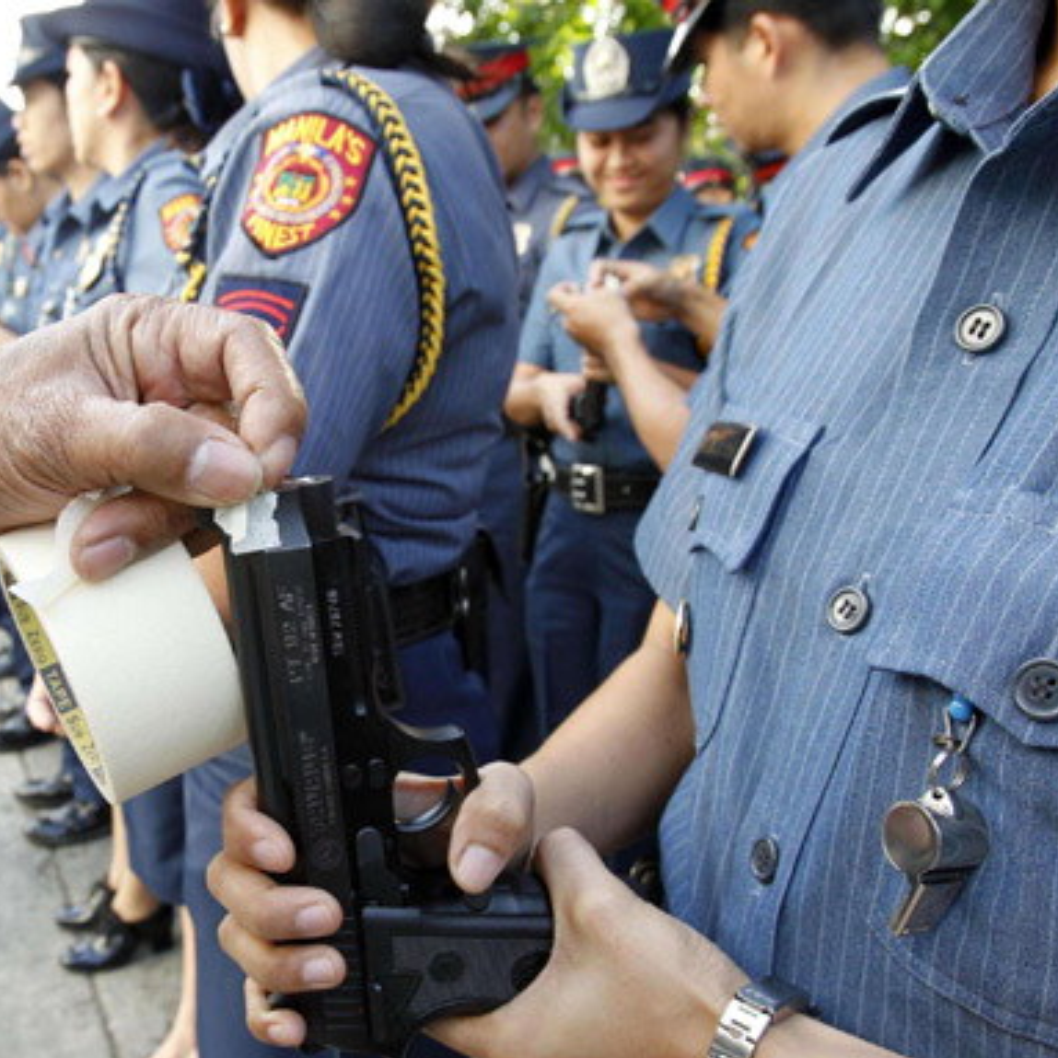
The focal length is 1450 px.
1. How long is the black pistol in reality? Reply in plain English.
It measures roughly 7.4 inches.
2. What depth would a depth sensor at the camera report for the black pistol? Reply in plain English.
Close to 19.9 inches.
3. Tell me the distance from the viewpoint to the white tape roll at [125, 656]. Reply in plain English.
18.5 inches.
